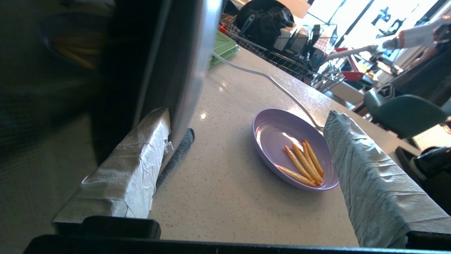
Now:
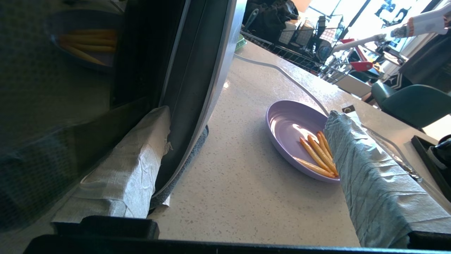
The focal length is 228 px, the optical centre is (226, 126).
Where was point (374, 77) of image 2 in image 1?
[368, 85]
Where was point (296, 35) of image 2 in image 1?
[291, 42]
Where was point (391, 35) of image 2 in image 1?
[383, 46]
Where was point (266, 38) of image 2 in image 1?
[261, 44]
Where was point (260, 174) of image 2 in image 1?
[243, 181]
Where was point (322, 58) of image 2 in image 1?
[315, 66]
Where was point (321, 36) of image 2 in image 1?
[314, 45]
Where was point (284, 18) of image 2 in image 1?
[279, 25]
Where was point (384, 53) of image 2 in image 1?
[378, 62]
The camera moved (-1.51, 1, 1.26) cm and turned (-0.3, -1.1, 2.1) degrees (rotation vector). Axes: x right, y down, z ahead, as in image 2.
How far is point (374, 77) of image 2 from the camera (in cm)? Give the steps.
Match in image 1: (368, 85)
Lens distortion: small
Corrected for the turn = (368, 85) rotated by (0.3, 1.1, -2.1) degrees = (373, 78)
Disparity in x = 373 − 374 = -1 px, too small to triangulate
Depth by eye ≈ 226.1 cm
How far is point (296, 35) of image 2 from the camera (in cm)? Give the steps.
Match in image 1: (291, 42)
Lens distortion: small
Corrected for the turn = (291, 42) rotated by (0.3, 1.1, -2.1) degrees = (293, 38)
Disparity in x = 293 − 296 = -3 px, too small to triangulate
Depth by eye ≈ 111.8 cm
